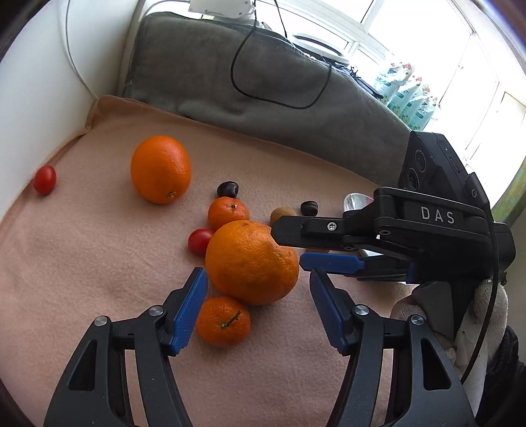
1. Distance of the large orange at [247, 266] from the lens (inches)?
4.7 inches
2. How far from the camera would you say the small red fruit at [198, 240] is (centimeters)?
16.3 centimeters
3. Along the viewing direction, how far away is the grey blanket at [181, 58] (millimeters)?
233 millimeters
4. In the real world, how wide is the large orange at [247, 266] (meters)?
0.065 meters
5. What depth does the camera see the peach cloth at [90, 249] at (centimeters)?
12.4 centimeters
